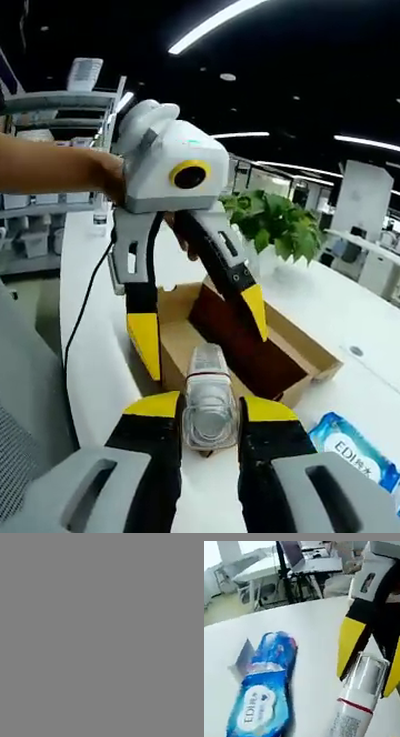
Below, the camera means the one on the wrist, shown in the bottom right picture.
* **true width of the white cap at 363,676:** 1 inch
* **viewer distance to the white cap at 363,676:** 5 inches
